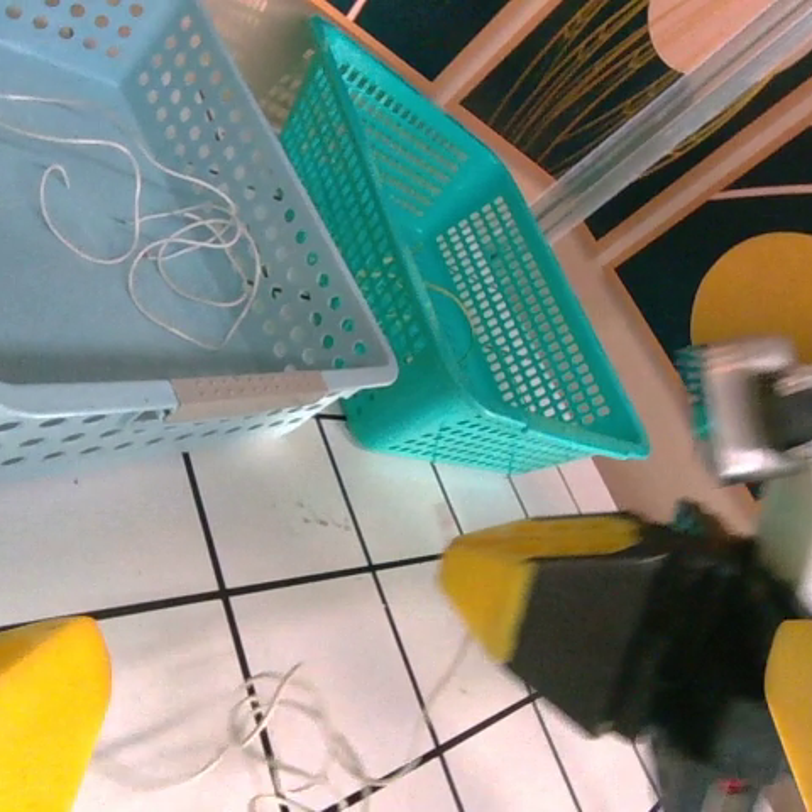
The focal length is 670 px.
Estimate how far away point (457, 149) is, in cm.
63.1
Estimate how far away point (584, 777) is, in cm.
41.9
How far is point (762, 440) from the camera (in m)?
0.183
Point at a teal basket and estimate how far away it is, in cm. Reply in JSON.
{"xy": [510, 351], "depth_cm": 60.3}
